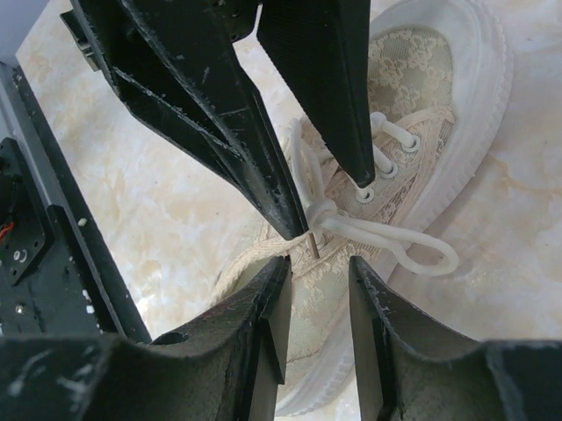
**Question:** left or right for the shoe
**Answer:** right

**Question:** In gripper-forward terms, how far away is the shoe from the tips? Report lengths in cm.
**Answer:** 9.0

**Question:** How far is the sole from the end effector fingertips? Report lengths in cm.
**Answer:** 8.3

